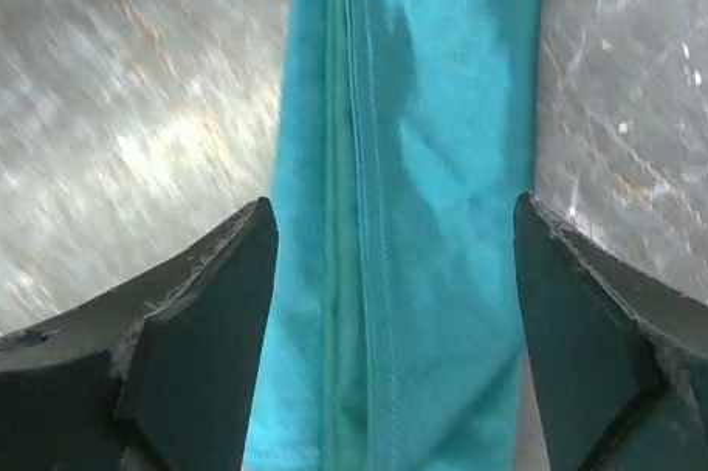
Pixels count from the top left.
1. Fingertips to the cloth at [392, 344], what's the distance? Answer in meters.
0.075 m.
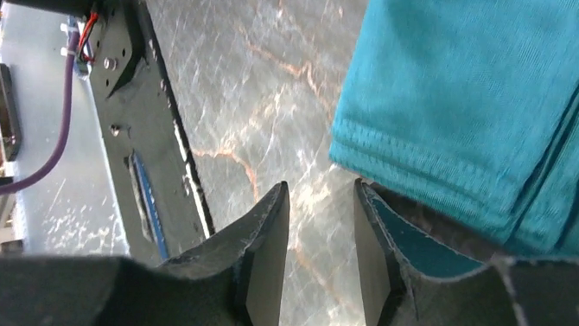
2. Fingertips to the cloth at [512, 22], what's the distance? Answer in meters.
0.088 m.
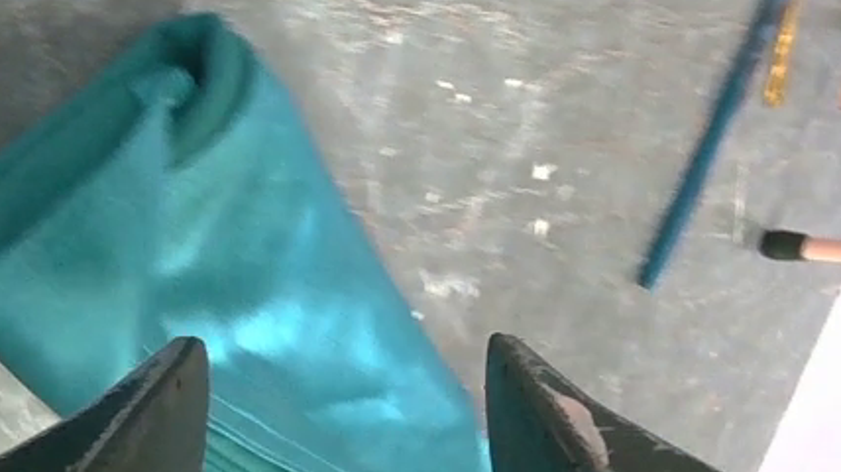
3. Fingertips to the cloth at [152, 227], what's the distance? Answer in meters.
0.047 m.
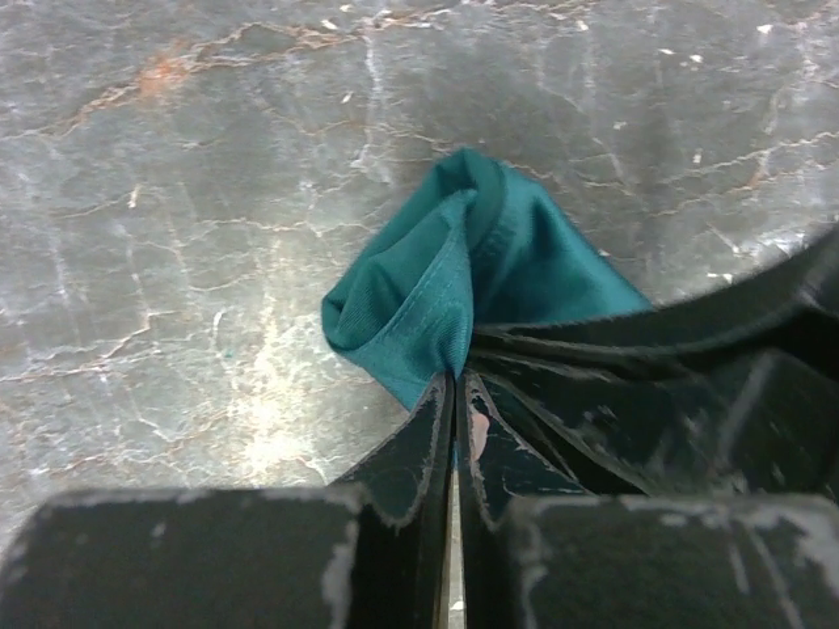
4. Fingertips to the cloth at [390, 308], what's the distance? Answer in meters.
0.029 m.
